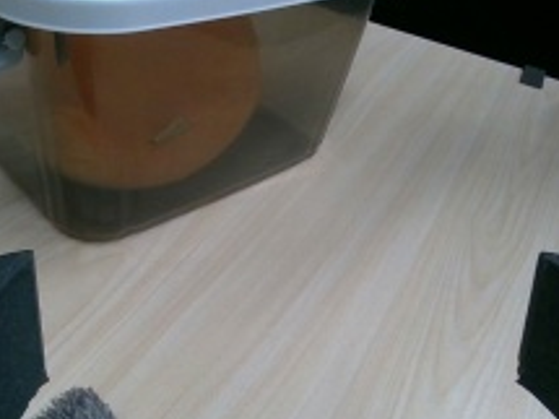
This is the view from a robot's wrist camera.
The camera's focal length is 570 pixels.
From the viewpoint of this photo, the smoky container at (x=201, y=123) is twenty-nine centimetres away.
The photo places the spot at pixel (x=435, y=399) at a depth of twenty-five centimetres.
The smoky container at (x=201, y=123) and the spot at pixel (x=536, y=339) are twenty-two centimetres apart.
